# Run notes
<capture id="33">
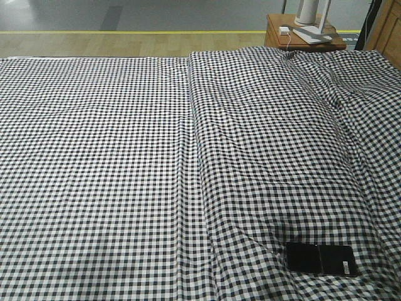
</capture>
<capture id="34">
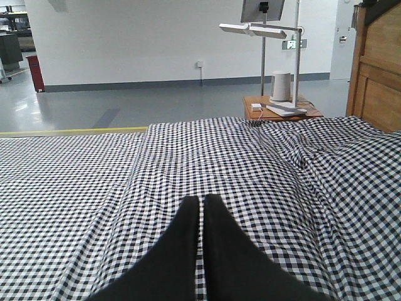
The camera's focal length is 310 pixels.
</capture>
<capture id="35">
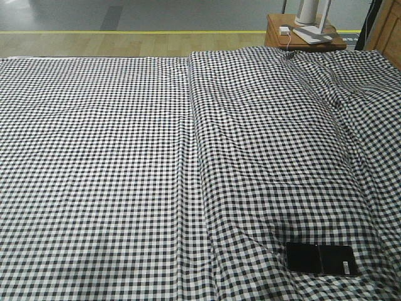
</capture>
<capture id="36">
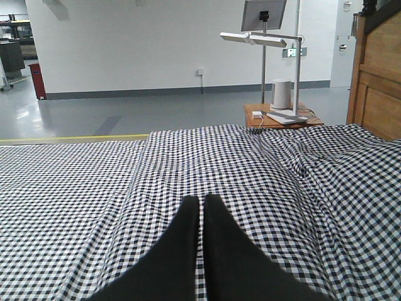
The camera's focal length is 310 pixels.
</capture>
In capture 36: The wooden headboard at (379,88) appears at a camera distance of 1.31m.
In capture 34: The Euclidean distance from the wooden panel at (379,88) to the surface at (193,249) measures 1.46m.
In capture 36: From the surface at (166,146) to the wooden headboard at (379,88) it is 0.92m.
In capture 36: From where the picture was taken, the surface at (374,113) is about 1.34m away.
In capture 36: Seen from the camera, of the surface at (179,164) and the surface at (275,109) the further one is the surface at (275,109).
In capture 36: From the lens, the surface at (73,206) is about 1.01m away.
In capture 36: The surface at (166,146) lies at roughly 1.30m from the camera.
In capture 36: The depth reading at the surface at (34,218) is 0.96m.
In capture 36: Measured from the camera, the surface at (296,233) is 0.69m away.
